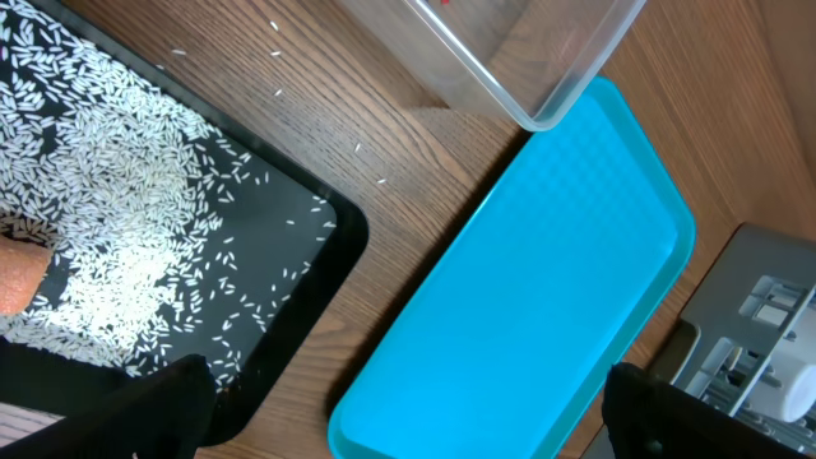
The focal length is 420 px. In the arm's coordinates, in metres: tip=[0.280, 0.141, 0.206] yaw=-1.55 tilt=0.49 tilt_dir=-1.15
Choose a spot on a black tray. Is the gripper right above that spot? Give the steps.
Black tray: at (55, 384)
Going straight down, the gripper lands at: (267, 203)
Error right in the image ≈ -0.127 m
Error up in the image ≈ -0.091 m
Image right, in the arm's axes = (cos(yaw), sin(yaw)) = (cos(-1.55), sin(-1.55)) = (0.021, -1.000)
Image up, in the arm's axes = (-sin(yaw), cos(yaw)) = (1.000, 0.021)
Move = error right × image right + error up × image up = -0.127 × (0.021, -1.000) + (-0.091) × (1.000, 0.021) = (-0.094, 0.125) m
Target = tip + move = (0.280, 0.141) + (-0.094, 0.125) = (0.186, 0.266) m
Length of the move = √((-0.094)² + 0.125²) = 0.156 m
Lined up (within 0.02 m)? 0.156 ≥ 0.02, so no
